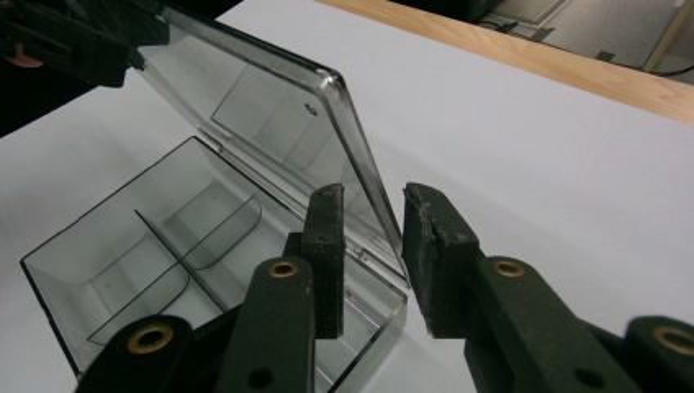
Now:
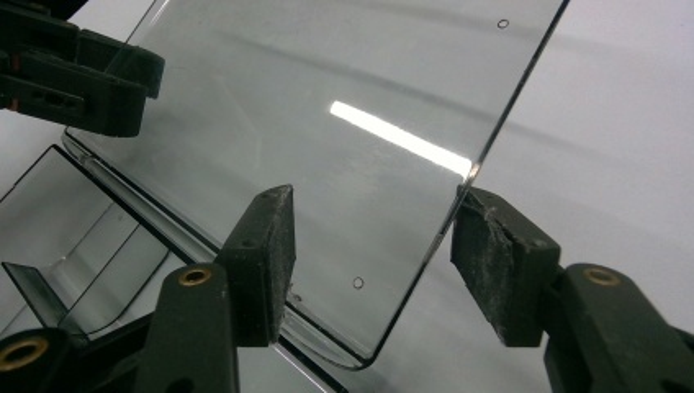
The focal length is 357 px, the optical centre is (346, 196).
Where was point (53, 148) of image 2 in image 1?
[193, 138]
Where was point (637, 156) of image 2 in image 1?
[577, 214]
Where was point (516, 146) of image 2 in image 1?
[505, 196]
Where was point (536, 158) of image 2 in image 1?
[517, 205]
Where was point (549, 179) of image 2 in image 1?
[523, 219]
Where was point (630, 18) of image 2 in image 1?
[583, 133]
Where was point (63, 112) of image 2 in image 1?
moved
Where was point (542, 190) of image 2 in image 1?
[518, 225]
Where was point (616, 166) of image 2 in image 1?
[564, 218]
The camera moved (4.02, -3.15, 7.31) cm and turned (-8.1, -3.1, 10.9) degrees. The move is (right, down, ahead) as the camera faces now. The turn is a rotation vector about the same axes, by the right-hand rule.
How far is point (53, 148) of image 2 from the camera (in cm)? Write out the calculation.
Match in image 1: (193, 138)
Lens distortion: small
Corrected for the turn = (193, 138) rotated by (8.1, 3.1, -10.9) degrees = (198, 116)
Parallax in x = 198 − 53 = 145 px
Pixels from centre = 198 − 346 = -148 px
Depth = (focal length × move right − pixels from centre × move ahead) / parallax = (357 × 4.02 − (-148) × 7.31) / 145 = (1435.14 − (-1081.88)) / 145 = 2517.02 / 145 = 17.4 cm
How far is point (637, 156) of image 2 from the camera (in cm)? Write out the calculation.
Match in image 1: (577, 214)
Lens distortion: small
Corrected for the turn = (577, 214) rotated by (8.1, 3.1, -10.9) degrees = (603, 115)
Parallax in y = 115 − 156 = -41 px
Pixels from centre = 115 − 196 = -81 px
Depth = (focal length × move down − pixels from centre × move ahead) / parallax = (357 × (-3.15) − (-81) × 7.31) / (-41) = (-1124.55 − (-592.11)) / (-41) = -532.44 / (-41) = 13.0 cm
